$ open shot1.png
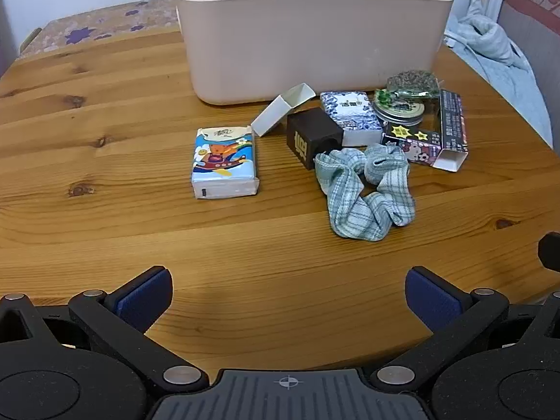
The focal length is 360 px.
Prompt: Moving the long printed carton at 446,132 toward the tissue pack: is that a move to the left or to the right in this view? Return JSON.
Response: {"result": "left"}

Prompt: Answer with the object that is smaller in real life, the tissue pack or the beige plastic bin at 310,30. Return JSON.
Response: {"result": "tissue pack"}

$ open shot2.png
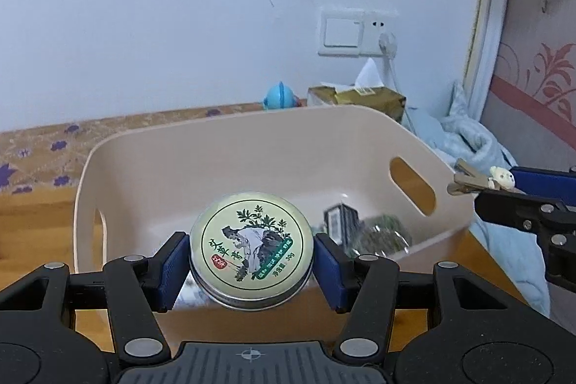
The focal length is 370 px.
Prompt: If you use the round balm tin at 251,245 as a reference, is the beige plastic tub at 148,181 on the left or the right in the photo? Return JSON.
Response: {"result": "left"}

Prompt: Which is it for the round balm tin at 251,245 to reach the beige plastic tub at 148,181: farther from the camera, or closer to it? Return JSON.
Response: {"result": "farther"}

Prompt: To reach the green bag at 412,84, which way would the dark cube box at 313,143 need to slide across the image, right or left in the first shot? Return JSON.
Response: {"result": "right"}

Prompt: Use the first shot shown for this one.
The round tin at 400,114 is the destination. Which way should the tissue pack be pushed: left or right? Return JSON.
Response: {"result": "right"}

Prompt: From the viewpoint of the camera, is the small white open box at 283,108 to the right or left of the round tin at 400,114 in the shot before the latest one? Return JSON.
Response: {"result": "left"}

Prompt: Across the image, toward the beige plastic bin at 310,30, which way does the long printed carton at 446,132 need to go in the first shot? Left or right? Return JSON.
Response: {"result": "left"}

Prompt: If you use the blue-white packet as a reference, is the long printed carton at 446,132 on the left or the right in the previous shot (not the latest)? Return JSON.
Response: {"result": "right"}

